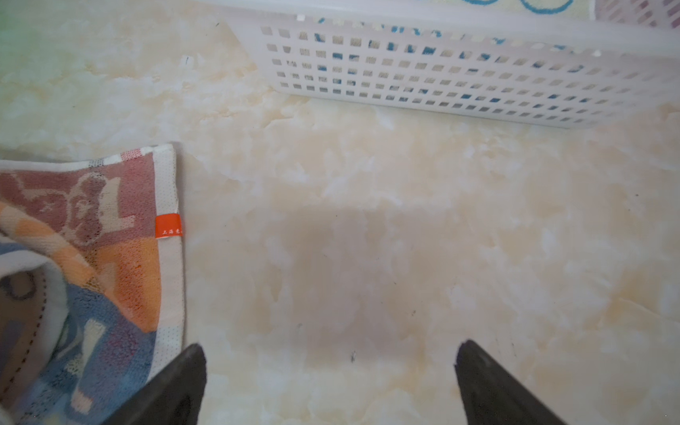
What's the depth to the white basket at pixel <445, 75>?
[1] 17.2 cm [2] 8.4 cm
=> 1
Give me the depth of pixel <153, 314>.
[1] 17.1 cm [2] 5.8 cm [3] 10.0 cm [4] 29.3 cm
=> 1
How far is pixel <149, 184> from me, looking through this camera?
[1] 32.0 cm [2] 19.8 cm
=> 2
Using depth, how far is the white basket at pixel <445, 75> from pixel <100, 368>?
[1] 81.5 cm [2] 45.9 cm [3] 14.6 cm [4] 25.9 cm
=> 4
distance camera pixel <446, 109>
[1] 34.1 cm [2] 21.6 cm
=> 2
